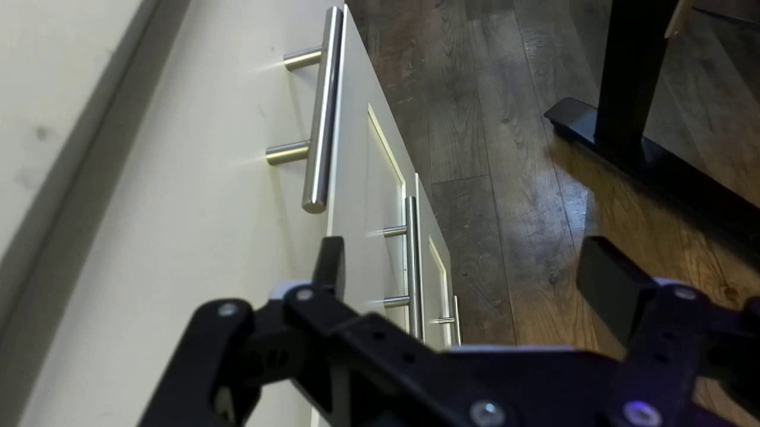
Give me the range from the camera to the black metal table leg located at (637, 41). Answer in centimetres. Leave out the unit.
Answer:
69.9
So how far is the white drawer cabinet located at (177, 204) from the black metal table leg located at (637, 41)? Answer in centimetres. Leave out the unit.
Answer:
77.3
